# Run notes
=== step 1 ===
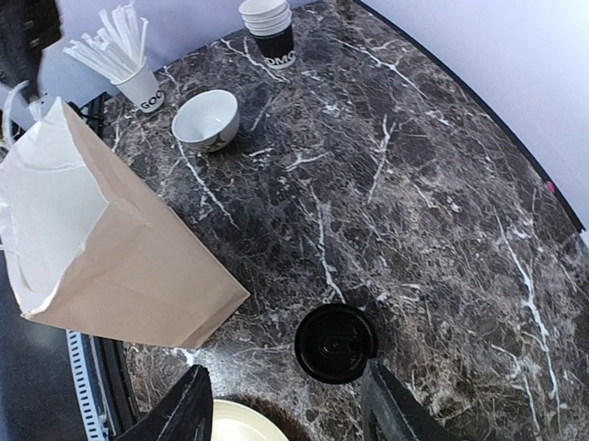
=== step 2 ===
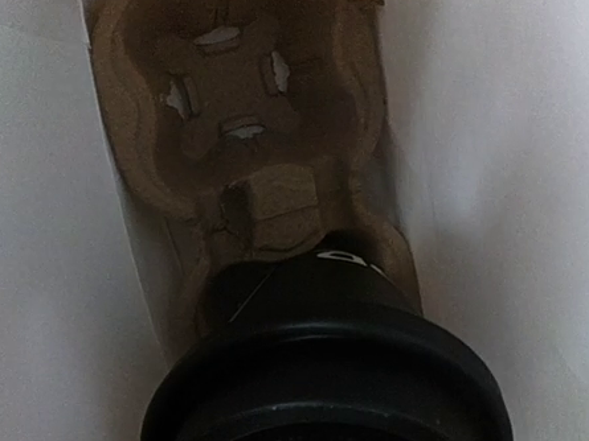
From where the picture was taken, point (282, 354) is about 8.5 cm away.
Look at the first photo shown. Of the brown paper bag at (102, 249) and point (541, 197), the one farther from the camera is point (541, 197).
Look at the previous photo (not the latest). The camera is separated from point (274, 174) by 48.2 cm.
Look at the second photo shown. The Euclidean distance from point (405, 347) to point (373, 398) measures 1.4 cm.
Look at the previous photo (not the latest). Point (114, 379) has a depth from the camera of 39.4 cm.
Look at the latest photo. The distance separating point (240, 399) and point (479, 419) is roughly 5.1 cm.
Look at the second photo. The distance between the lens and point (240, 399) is 7.7 cm.
